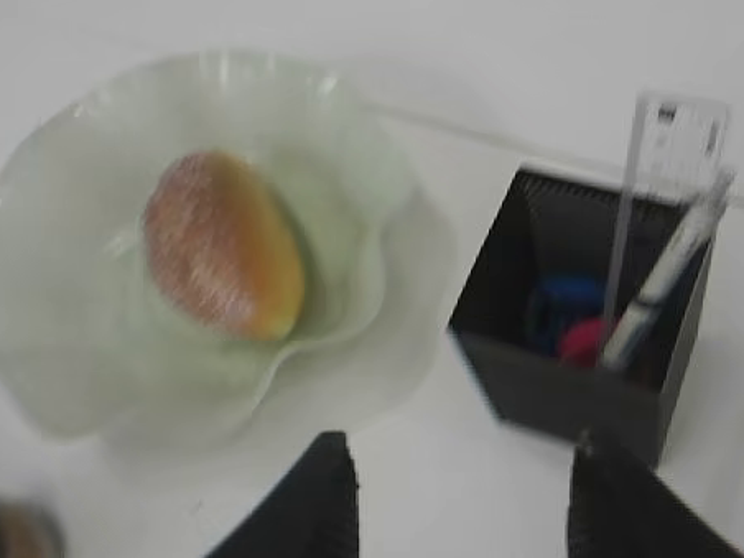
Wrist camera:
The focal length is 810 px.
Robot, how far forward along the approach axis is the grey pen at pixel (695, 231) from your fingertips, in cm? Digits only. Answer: 13.8
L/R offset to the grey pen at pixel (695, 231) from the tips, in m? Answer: right 0.078
